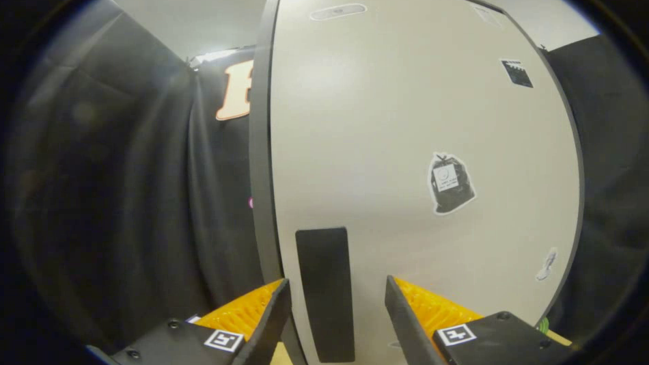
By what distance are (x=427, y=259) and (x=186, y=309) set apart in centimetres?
81.2

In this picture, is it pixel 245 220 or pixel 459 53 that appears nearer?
pixel 459 53

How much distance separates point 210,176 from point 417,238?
726 millimetres

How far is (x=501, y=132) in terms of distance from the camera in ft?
0.470

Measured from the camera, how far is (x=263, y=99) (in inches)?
6.50

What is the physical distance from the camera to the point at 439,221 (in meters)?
0.150

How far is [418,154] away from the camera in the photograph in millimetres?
152

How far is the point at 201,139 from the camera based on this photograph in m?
0.722

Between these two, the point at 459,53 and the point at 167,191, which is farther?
the point at 167,191

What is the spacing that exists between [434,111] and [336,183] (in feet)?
0.328

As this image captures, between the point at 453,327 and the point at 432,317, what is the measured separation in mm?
22

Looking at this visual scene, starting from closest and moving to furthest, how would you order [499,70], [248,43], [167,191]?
[499,70], [167,191], [248,43]

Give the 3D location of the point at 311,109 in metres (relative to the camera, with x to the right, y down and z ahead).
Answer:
(-0.010, -0.064, 0.161)

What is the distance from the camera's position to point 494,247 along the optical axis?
5.67 inches

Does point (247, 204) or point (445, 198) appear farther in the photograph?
point (247, 204)

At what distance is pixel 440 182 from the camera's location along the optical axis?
0.150 m

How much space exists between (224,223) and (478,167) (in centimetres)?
73.0

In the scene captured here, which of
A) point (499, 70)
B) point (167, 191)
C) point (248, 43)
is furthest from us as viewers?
point (248, 43)

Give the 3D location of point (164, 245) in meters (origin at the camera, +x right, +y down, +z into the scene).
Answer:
(-0.520, 0.225, 0.560)

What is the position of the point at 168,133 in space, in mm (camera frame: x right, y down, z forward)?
(-549, -200, 629)

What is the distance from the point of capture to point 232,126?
739 mm

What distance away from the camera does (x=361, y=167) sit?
0.156 m

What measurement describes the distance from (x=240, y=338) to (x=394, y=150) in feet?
0.514
